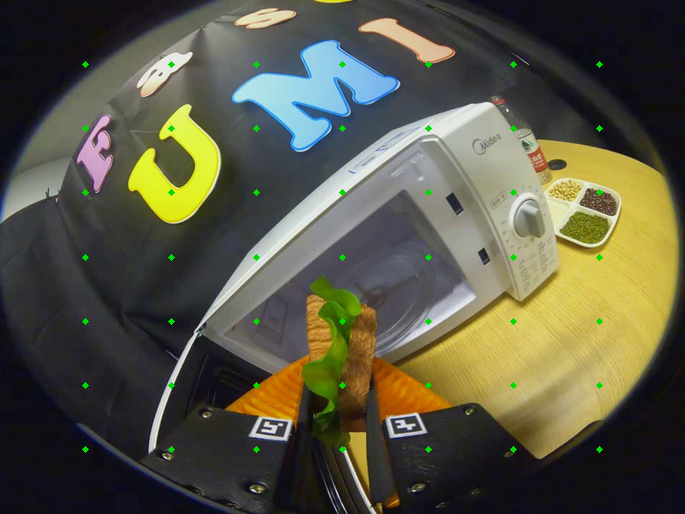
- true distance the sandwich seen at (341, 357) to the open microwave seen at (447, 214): 16.3 cm
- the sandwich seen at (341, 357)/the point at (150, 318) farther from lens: the point at (150, 318)
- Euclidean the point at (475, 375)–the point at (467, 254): 15.8 cm
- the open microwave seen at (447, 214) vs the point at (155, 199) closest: the open microwave seen at (447, 214)
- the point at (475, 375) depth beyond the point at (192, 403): 7.7 cm
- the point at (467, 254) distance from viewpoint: 21.2 cm
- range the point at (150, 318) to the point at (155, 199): 48.6 cm
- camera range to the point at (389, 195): 17.7 cm
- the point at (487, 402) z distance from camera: 15.7 cm
